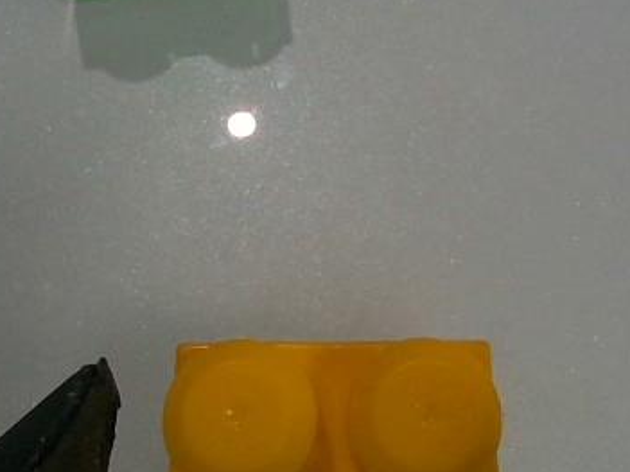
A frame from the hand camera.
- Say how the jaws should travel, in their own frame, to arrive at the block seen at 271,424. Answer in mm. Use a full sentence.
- In the end effector's own frame, reaching the block seen at 271,424 takes a move of 17 mm left, 20 mm down and 6 mm forward.
